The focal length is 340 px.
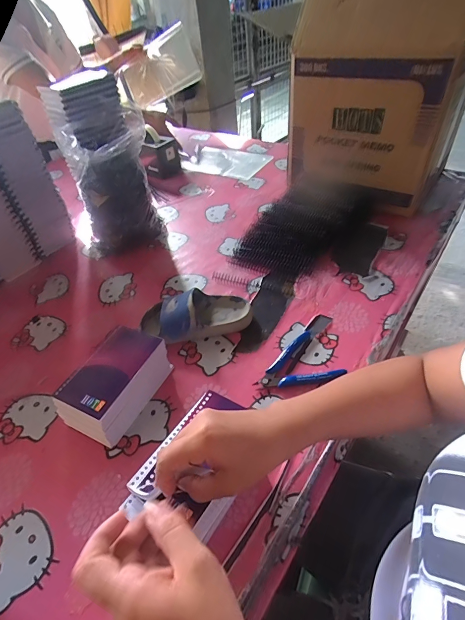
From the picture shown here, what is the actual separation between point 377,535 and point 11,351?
61.5cm

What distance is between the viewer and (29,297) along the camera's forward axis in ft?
2.161

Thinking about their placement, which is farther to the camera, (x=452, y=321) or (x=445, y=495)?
(x=452, y=321)

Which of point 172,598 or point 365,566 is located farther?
point 365,566

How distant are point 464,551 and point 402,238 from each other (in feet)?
1.970

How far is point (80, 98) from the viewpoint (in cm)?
65.1

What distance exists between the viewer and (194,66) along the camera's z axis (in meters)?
1.184

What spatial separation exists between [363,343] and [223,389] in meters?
0.219

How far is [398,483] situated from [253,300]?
1.177ft

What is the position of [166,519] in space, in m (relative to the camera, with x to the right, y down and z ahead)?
(-0.046, 0.146, 0.235)

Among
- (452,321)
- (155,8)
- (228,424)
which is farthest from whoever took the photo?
(155,8)

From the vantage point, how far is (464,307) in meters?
1.642

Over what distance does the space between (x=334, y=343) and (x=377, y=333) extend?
6.8cm

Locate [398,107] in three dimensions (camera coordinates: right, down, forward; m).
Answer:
(0.341, -0.415, 0.691)

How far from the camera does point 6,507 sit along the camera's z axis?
38.5cm

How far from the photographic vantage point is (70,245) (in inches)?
30.49

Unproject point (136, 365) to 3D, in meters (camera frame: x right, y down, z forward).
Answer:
(-0.126, 0.073, 0.441)

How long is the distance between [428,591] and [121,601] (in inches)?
6.90

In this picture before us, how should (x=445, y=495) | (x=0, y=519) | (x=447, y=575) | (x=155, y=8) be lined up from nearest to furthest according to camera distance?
(x=447, y=575)
(x=445, y=495)
(x=0, y=519)
(x=155, y=8)

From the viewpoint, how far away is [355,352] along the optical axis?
0.489m

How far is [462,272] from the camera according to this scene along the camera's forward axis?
184.0 centimetres

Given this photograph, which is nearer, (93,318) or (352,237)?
(93,318)

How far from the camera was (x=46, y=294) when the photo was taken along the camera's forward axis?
659 mm
